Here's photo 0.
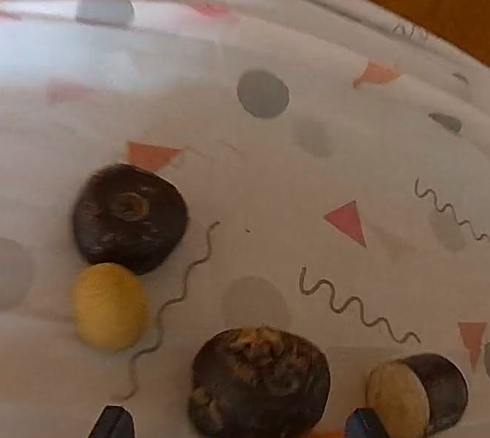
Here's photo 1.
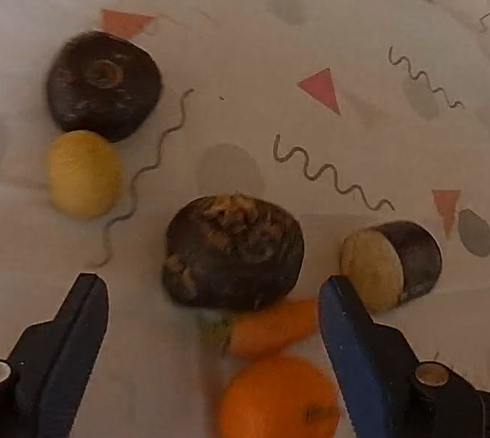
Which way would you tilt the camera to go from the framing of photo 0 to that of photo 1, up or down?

down

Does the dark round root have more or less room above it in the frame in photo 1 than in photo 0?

less

